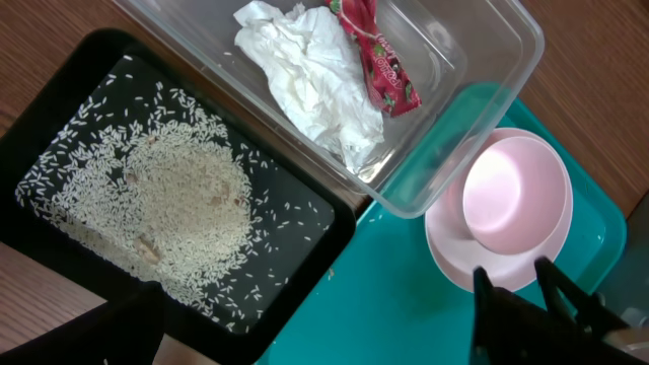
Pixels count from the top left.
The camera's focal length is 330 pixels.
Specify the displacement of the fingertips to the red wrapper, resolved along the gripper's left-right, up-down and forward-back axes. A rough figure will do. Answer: From the current fingertip position, the red wrapper is reached by moving 6cm to the right, 1cm up and 22cm forward.
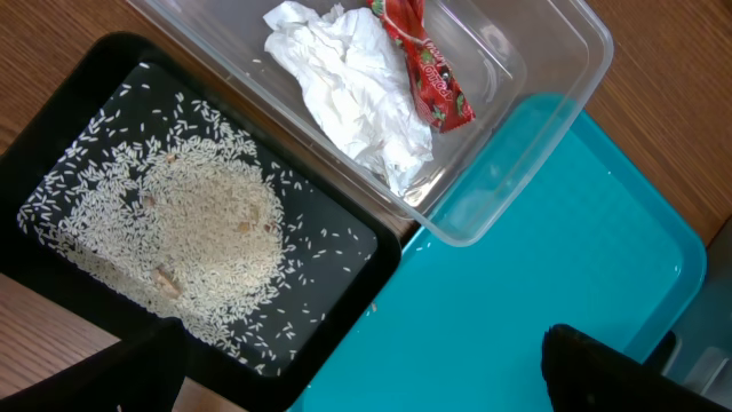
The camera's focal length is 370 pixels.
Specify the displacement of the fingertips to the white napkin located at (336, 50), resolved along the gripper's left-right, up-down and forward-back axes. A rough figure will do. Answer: From the current fingertip position, the white napkin is reached by moving 2cm to the left, 5cm up and 24cm forward.
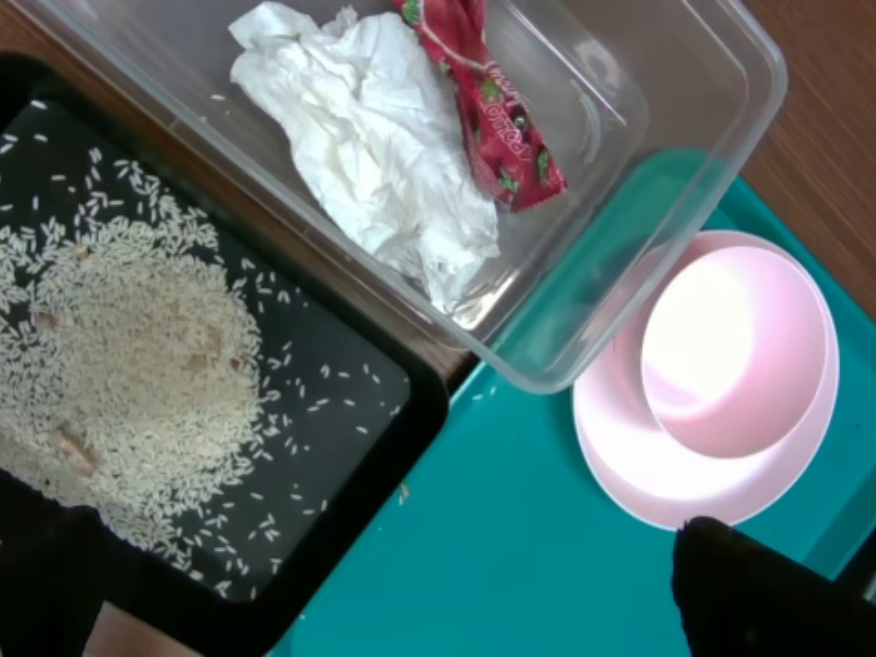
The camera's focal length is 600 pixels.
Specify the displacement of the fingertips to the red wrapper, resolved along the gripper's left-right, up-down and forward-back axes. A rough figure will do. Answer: From the current fingertip position, the red wrapper is reached by moving 6cm to the right, 1cm up and 22cm forward.
